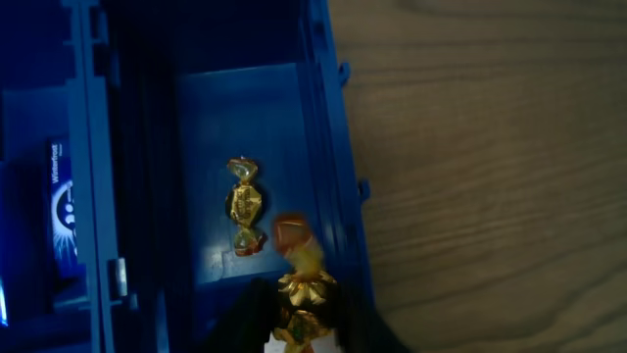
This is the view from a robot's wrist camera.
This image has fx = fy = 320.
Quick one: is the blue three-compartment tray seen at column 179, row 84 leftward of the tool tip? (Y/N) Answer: Y
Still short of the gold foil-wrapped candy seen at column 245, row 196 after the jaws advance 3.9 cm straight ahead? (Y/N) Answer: Y
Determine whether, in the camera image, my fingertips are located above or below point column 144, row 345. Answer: above
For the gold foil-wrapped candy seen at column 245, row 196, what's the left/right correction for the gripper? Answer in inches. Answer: left 1.6 in
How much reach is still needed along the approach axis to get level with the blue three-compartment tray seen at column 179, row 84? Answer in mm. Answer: 137 mm
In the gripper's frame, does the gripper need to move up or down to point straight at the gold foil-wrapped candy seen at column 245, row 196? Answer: down
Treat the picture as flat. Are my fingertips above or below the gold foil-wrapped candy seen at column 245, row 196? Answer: below
